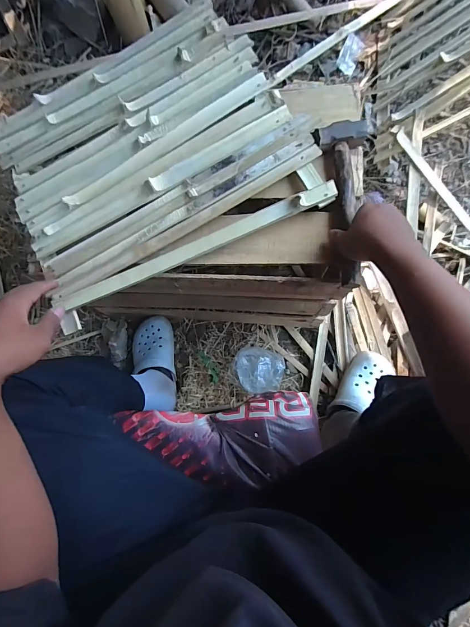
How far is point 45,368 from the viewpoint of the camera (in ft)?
1.549

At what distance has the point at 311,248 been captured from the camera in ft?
1.773

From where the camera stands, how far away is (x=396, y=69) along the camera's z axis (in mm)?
959

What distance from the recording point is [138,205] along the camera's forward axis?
1.830ft

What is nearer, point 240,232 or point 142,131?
point 240,232

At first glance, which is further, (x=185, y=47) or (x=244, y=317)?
(x=244, y=317)

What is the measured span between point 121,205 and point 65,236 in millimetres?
115

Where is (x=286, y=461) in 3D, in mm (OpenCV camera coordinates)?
(91, 270, 548)

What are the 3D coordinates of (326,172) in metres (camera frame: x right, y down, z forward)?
(0.146, -0.224, 0.560)

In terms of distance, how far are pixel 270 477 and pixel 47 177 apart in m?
0.692

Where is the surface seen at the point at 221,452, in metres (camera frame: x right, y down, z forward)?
(-0.026, 0.259, 0.553)

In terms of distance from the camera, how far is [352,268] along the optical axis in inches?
19.34

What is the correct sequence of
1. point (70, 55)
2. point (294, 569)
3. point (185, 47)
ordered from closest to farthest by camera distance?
point (294, 569), point (185, 47), point (70, 55)

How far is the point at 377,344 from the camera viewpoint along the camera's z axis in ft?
2.673

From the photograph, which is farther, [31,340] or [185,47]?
[185,47]

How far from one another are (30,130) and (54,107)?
0.211 ft

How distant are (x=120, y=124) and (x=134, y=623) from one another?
714 millimetres

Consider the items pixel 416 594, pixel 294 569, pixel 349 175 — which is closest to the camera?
pixel 294 569

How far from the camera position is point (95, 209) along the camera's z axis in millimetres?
561

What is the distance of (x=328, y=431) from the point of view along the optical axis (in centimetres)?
75.1

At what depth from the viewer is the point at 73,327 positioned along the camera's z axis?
51.3cm

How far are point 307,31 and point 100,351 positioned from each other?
108.2 centimetres

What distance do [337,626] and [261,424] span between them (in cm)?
37.8
